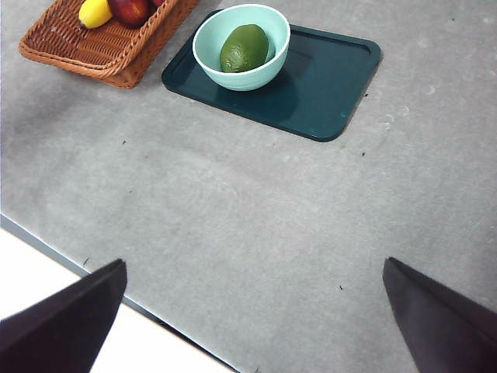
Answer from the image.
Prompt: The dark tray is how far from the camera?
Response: Depth: 44.7 centimetres.

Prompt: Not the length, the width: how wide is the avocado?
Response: 5.9 centimetres, roughly.

